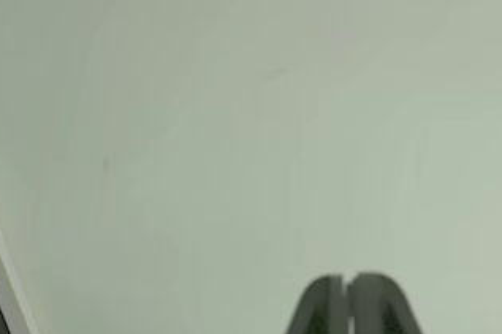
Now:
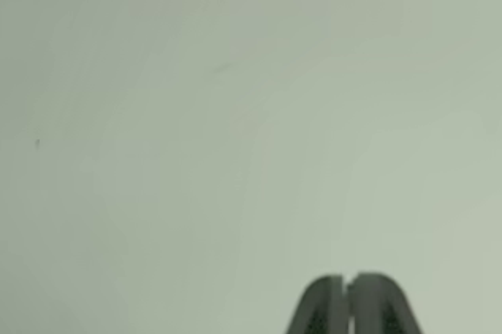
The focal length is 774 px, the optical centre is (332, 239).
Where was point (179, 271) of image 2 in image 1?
[251, 278]
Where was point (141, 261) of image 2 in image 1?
[214, 272]
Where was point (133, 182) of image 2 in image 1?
[198, 196]
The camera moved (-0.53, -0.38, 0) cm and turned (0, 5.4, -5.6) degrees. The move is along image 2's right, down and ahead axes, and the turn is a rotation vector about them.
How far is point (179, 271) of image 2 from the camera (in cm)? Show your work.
Same point in image 1: (251, 278)
Lens distortion: small
Corrected for the turn = (251, 278) rotated by (0, -5.4, 5.6) degrees = (173, 267)
Disparity in x = 173 − 179 = -6 px, too small to triangulate
Depth ≈ 76.1 cm
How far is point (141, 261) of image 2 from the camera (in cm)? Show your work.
Same point in image 1: (214, 272)
Lens distortion: small
Corrected for the turn = (214, 272) rotated by (0, -5.4, 5.6) degrees = (135, 257)
Disparity in x = 135 − 141 = -6 px, too small to triangulate
Depth ≈ 75.7 cm
